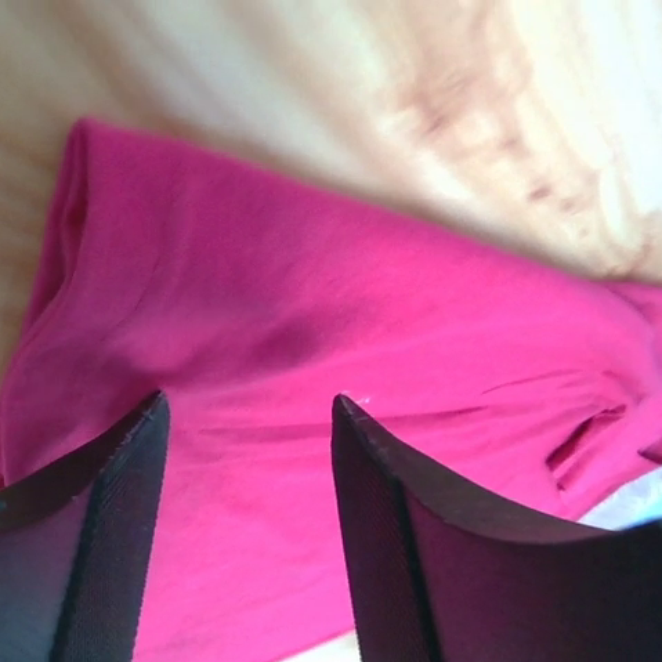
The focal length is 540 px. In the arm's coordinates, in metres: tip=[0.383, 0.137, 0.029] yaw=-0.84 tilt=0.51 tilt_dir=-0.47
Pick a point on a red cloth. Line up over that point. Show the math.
Red cloth: pixel (230, 286)
Going straight down, the gripper lands at: (227, 380)
Offset right in the picture ≈ 0.001 m
Offset up in the picture ≈ 0.033 m
Picture right, in the arm's axes = (cos(yaw), sin(yaw)) = (cos(-0.84), sin(-0.84)) = (0.667, -0.745)
Picture up, in the arm's axes = (-sin(yaw), cos(yaw)) = (0.745, 0.667)
Move = offset right * picture right + offset up * picture up = 0.001 * (0.667, -0.745) + 0.033 * (0.745, 0.667) = (0.025, 0.021) m
Target = tip + move = (0.383, 0.137) + (0.025, 0.021) = (0.408, 0.158) m
Distance to move = sqrt(0.025^2 + 0.021^2) = 0.033 m
Lined up before the move (within 0.02 m)? 0.033 >= 0.02, so no
